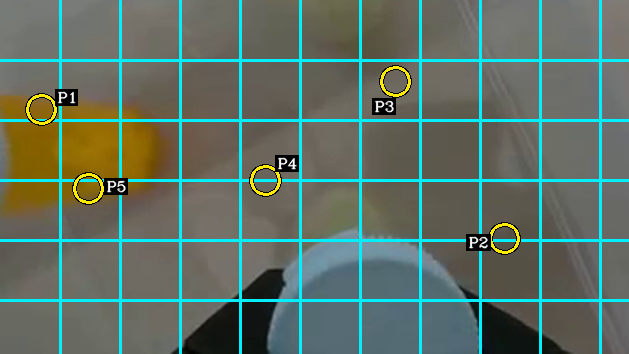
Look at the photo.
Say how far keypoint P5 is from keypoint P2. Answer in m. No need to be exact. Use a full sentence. From keypoint P5 to keypoint P2 it is 0.09 m.
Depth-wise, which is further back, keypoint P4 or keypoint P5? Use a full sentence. Measured from the camera, the farther of keypoint P4 and keypoint P5 is keypoint P4.
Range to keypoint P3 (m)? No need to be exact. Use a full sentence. Keypoint P3 appears at a camera distance of 0.14 m.
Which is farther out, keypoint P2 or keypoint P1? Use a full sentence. Between keypoint P2 and keypoint P1, the greater distance from the camera belongs to keypoint P2.
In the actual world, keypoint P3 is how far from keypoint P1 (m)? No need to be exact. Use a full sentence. Keypoint P1 lies at a distance from keypoint P3 of about 0.08 m.
